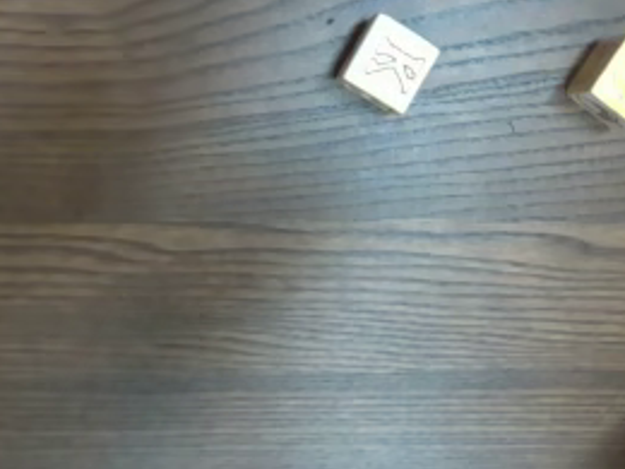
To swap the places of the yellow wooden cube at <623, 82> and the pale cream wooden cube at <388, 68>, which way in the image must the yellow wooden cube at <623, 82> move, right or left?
Left
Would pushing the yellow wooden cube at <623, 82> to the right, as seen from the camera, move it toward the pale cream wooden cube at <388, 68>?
No
